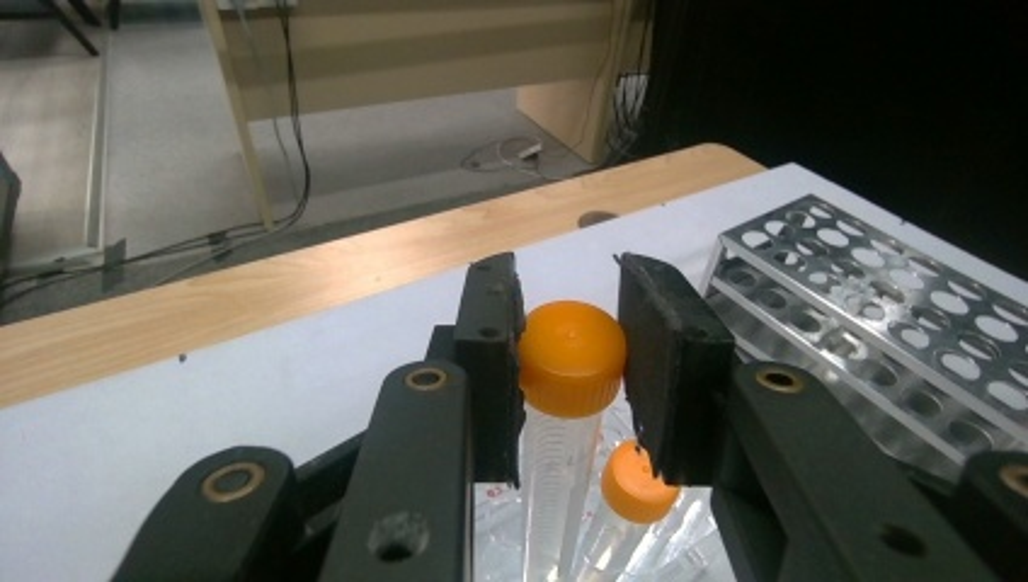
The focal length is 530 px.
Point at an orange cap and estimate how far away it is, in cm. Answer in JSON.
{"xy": [641, 498], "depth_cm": 14.1}
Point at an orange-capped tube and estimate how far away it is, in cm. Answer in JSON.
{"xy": [573, 338], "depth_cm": 9.6}
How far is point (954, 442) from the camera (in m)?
0.255
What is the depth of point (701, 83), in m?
1.378
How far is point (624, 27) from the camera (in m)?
1.635
